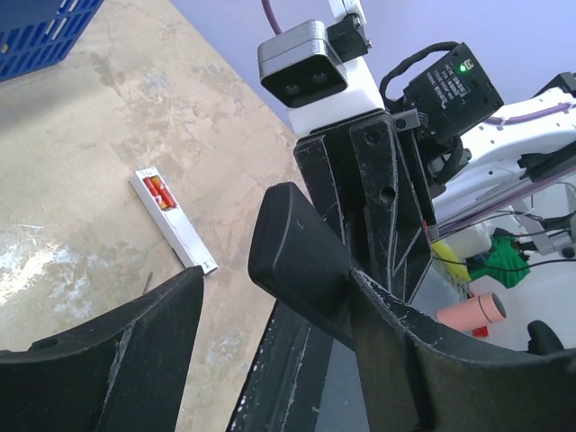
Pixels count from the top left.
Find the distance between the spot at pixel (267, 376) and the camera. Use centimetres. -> ~43.1 centimetres.
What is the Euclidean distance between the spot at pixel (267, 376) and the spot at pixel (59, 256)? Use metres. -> ~0.268 metres.
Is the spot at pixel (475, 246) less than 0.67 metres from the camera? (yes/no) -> No.
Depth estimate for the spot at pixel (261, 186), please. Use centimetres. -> ~61.0 centimetres.
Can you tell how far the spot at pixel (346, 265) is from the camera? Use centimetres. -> ~15.2 centimetres.
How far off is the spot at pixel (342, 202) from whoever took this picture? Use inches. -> ~8.3 inches.
